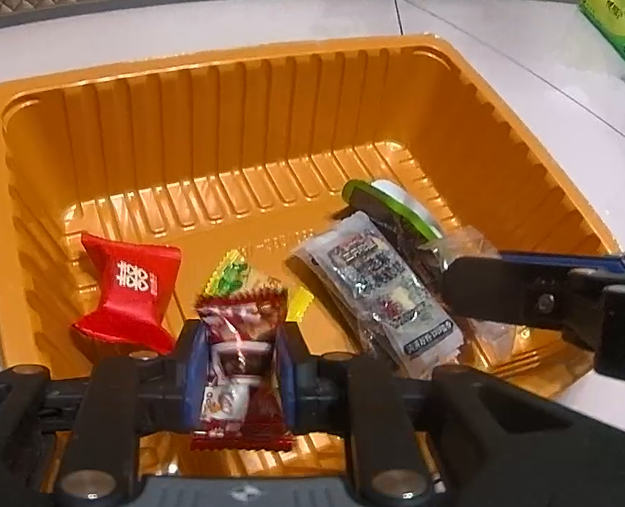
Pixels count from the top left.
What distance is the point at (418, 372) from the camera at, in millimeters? 226 millimeters
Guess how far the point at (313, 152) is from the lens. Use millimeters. 317 millimeters
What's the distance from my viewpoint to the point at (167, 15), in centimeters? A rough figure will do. 38 centimeters
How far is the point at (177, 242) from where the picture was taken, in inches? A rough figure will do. 10 inches
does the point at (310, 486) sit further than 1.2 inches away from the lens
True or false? true
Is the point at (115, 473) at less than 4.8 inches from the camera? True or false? true
